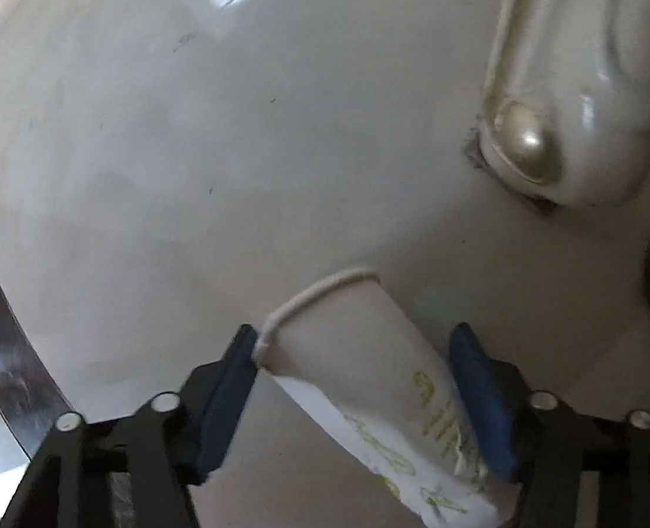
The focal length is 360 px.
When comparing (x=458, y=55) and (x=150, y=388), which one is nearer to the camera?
(x=458, y=55)

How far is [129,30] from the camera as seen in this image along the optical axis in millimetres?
152

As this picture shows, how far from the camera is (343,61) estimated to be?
134 millimetres

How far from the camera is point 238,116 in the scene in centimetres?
14.0

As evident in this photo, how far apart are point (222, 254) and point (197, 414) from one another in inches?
2.99

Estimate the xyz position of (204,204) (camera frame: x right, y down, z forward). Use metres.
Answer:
(-0.050, -0.024, 0.143)

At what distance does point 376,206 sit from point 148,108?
119 millimetres

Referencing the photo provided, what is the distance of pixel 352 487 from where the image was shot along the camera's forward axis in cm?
13.6

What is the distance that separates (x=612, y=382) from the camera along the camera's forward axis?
0.383ft

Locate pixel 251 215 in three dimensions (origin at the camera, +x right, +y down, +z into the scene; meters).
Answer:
(-0.029, -0.019, 0.140)

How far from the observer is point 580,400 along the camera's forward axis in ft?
0.392

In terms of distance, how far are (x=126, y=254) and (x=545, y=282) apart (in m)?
0.181

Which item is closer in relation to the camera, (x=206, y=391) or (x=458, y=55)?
(x=206, y=391)

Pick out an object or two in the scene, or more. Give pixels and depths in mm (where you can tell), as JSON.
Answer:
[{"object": "pale floor", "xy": [181, 120], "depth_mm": 145}, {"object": "chair leg", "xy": [574, 91]}, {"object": "crushed white paper cup", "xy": [381, 395], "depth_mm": 96}]

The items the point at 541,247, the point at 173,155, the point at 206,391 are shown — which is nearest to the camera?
the point at 206,391

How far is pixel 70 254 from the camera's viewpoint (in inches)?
6.11

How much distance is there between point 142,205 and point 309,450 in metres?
0.129

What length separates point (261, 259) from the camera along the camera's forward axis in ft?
0.456
